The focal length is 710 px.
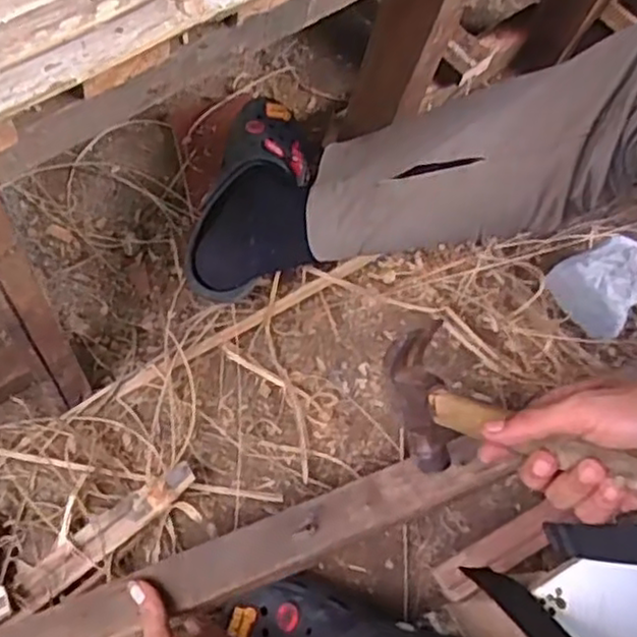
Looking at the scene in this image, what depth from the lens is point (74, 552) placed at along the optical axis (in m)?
0.645

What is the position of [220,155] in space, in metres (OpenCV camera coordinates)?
(-0.120, -0.199, 0.848)

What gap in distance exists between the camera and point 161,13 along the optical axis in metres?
0.378

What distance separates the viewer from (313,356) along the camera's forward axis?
0.800 m

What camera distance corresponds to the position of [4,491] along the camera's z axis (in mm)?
677

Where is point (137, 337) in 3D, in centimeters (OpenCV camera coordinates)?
(-20.3, 2.1, 78.9)

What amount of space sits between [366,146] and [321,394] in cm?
26.5

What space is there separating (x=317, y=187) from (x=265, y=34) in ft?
0.757

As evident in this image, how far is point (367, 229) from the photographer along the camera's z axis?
634mm

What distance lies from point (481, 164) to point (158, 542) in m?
0.448

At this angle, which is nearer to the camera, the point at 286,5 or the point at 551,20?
the point at 286,5

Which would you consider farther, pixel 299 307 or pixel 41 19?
pixel 299 307

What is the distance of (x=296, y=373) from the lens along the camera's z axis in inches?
30.45

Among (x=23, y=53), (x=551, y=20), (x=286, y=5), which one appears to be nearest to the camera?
(x=23, y=53)

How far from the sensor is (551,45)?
0.950 m

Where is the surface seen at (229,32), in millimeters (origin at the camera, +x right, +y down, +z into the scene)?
(-55, -178, 425)

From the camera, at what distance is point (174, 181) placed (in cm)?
85.0

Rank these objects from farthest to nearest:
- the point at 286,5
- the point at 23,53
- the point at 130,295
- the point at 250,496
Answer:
the point at 130,295 > the point at 250,496 > the point at 286,5 > the point at 23,53

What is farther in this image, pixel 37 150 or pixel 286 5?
pixel 286 5

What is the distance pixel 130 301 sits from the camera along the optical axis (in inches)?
31.71

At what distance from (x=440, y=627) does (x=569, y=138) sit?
41.6cm

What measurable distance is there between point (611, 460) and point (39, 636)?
1.376 ft

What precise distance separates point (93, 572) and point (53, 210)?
16.59 inches
